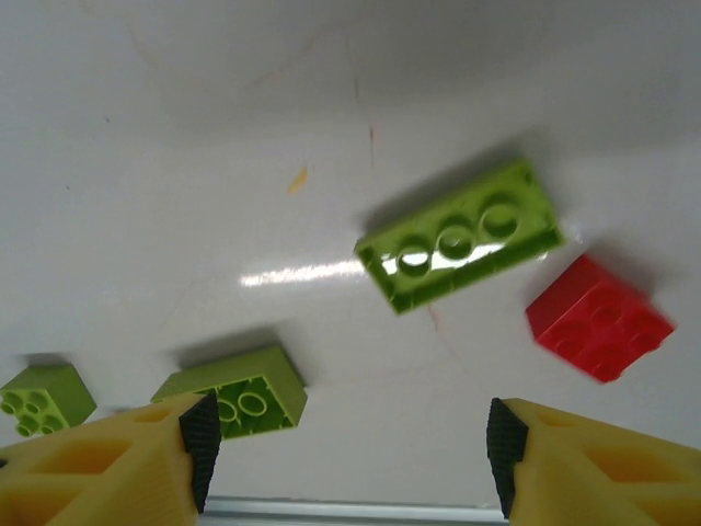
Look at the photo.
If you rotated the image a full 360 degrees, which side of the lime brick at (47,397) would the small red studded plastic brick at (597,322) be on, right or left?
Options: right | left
right
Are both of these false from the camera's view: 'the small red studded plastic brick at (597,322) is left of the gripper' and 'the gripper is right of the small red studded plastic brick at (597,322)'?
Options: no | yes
yes
